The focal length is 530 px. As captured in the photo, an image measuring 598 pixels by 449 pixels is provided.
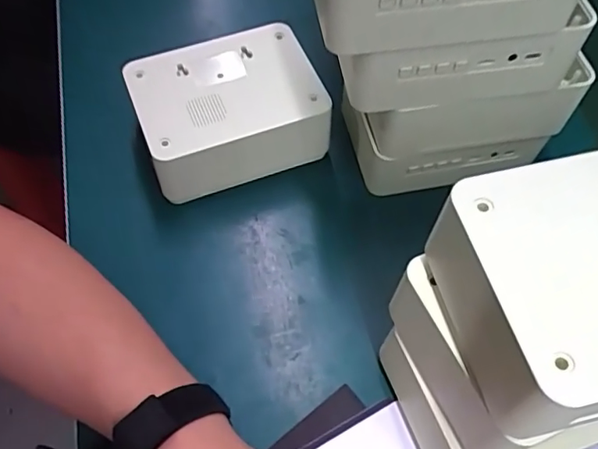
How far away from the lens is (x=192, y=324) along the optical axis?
1.214 feet

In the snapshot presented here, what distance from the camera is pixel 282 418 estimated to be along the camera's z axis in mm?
338

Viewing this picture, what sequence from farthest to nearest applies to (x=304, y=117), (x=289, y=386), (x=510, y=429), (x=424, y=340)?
(x=304, y=117) > (x=289, y=386) > (x=424, y=340) > (x=510, y=429)

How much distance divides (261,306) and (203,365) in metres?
0.057

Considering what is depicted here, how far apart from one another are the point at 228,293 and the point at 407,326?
14.5 cm

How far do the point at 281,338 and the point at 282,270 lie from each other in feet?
0.175

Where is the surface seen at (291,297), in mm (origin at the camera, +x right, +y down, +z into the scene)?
(-5, 53, 381)

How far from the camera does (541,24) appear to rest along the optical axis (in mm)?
307

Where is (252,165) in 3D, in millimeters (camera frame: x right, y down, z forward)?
(-36, -45, 410)

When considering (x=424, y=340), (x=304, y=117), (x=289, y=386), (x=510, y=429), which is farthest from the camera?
(x=304, y=117)

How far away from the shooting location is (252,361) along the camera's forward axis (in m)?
0.357

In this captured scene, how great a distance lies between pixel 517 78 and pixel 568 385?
0.711 ft

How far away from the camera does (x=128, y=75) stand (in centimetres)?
41.3

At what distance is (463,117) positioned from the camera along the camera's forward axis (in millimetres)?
364

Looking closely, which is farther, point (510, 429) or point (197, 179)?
point (197, 179)

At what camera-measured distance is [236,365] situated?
353mm

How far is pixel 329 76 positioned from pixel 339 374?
246 mm

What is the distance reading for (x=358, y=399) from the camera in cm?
34.6

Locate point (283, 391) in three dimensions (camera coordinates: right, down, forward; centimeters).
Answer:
(-1.0, 11.2, 34.8)

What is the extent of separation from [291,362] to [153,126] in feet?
0.635

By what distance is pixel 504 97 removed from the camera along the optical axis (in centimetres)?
35.4

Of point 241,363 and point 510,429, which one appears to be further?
point 241,363
